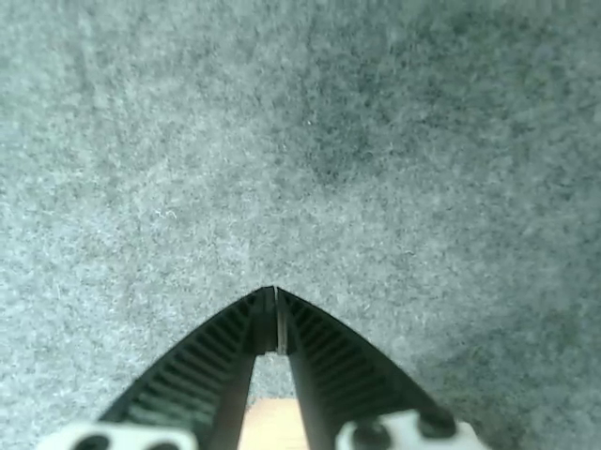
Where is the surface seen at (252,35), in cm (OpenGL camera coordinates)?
(-1.6, 6.6, -14.7)

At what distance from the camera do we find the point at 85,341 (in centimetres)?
19.4

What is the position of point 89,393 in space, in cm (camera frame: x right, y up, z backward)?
(-10.1, -8.1, -20.5)

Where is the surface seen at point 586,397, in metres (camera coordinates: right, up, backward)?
(0.131, -0.078, -0.193)

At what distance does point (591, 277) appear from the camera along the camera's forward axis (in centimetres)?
17.8

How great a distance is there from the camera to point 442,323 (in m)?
0.185

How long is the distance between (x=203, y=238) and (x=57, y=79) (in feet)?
0.255

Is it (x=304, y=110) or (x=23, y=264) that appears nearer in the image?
(x=304, y=110)

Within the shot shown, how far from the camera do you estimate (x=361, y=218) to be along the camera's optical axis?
0.560ft

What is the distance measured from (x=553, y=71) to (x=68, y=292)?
21.0 cm

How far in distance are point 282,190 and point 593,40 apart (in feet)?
0.398

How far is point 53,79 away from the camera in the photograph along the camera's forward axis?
0.500 ft

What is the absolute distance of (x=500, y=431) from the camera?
0.651ft

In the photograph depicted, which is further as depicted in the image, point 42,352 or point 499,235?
point 42,352

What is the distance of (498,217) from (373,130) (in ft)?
0.204

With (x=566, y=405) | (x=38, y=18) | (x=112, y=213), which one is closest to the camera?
(x=38, y=18)

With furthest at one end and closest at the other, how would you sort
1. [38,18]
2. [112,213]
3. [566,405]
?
[566,405] → [112,213] → [38,18]

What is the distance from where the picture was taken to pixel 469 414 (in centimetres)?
19.7

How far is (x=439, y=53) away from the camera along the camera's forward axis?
0.488 ft

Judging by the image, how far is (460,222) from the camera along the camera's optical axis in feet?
0.561

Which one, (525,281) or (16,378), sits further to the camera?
(16,378)

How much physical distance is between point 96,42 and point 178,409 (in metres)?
0.129

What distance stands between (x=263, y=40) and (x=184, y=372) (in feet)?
0.368
